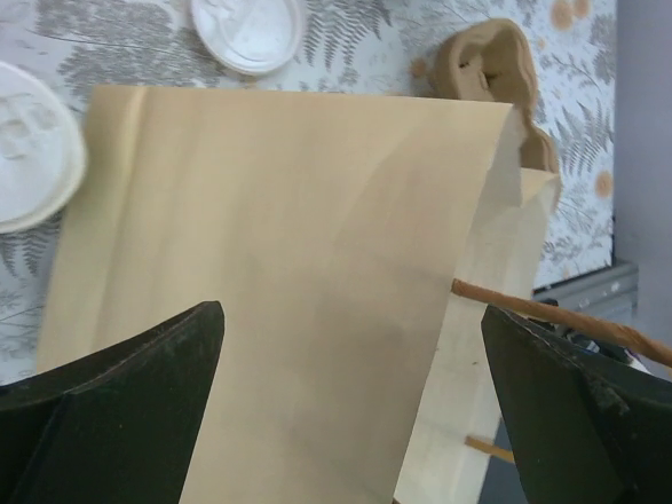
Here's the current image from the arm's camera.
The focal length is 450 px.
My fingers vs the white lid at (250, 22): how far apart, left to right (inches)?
3.5in to the left to line up with the white lid at (250, 22).

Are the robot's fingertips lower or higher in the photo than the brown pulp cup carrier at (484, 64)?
The robot's fingertips are lower in the photo.

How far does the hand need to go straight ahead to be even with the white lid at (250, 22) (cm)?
Still 30.6cm.

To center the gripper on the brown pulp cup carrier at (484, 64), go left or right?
I'm going with right.

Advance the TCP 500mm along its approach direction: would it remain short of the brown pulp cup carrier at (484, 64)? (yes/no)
no

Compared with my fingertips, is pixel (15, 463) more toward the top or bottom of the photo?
Pixel (15, 463) is closer to the bottom edge than the fingertips.

